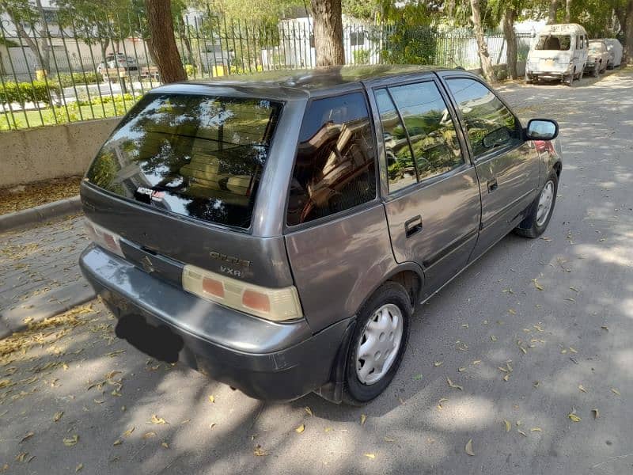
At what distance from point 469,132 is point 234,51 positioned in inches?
240

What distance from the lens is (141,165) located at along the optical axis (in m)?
2.47

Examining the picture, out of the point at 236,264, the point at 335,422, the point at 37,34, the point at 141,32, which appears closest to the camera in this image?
the point at 236,264

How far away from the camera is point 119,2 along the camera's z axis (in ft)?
62.8

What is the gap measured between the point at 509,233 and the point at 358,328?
10.1 feet

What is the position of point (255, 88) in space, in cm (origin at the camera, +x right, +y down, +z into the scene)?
(-31, -77, 229)

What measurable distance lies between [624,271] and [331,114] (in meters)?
3.33

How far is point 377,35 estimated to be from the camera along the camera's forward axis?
13.7 m

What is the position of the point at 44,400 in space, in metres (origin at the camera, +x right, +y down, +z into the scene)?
(-1.64, 0.98, 2.65)

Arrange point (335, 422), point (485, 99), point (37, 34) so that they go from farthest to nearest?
1. point (37, 34)
2. point (485, 99)
3. point (335, 422)

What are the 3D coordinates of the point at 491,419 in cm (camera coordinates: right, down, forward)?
(97, 101, 245)

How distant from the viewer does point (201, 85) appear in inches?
98.2

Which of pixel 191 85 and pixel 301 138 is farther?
pixel 191 85

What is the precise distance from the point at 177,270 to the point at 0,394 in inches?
62.0

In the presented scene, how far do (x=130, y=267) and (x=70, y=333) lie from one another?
1241 mm

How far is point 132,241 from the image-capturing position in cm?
240

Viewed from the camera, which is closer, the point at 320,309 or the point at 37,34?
the point at 320,309

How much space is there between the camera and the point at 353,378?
7.79ft

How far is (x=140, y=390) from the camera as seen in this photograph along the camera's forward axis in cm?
270

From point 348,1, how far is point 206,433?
2831 centimetres

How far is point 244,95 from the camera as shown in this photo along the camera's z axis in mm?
2250

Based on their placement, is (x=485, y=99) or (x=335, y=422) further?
(x=485, y=99)

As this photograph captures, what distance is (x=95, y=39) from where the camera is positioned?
6.53 meters
